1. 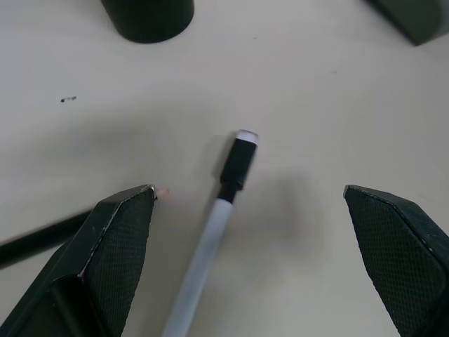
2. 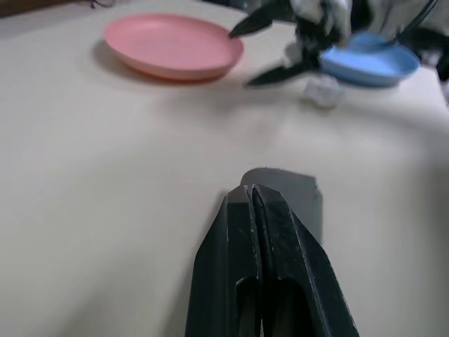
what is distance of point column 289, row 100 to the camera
13.7 inches
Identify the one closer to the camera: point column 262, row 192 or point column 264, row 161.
Point column 262, row 192
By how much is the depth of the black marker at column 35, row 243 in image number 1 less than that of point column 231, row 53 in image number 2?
10.2 inches
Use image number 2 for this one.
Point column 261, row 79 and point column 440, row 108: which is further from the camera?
Point column 440, row 108
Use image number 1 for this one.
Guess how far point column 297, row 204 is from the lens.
5.5 inches
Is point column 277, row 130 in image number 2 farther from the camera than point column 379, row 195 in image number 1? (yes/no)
Yes
